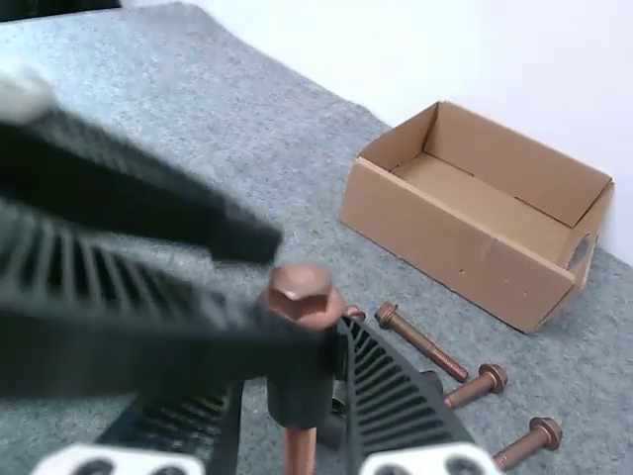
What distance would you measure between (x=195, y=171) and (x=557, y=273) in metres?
0.31

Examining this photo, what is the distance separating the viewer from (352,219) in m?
0.39

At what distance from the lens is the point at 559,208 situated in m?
0.46

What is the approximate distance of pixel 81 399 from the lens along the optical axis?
6.9 centimetres

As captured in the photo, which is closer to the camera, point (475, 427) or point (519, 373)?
point (475, 427)

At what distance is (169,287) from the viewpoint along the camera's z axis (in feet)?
0.27

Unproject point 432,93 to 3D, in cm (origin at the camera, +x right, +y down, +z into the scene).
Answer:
(12.4, -16.7, 51.8)

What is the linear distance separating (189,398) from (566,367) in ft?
1.09

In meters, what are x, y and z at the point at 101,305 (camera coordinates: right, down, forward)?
(-0.035, 0.011, 0.070)

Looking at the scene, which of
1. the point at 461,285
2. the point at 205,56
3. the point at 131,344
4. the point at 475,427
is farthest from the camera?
the point at 205,56

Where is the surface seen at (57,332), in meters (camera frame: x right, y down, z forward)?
(-0.039, 0.014, 0.064)

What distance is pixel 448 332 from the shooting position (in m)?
0.34

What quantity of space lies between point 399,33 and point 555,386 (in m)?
0.40

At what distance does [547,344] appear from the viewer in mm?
350

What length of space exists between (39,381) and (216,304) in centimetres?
3.2

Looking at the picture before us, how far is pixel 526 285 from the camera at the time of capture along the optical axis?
321mm

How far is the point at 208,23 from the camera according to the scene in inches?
26.93

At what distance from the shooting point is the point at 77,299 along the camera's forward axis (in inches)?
2.70

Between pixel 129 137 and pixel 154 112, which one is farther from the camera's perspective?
pixel 154 112

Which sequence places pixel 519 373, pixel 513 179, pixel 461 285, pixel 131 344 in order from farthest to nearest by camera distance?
1. pixel 513 179
2. pixel 461 285
3. pixel 519 373
4. pixel 131 344

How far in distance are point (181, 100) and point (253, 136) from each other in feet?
0.33

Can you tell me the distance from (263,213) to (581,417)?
28.7 centimetres
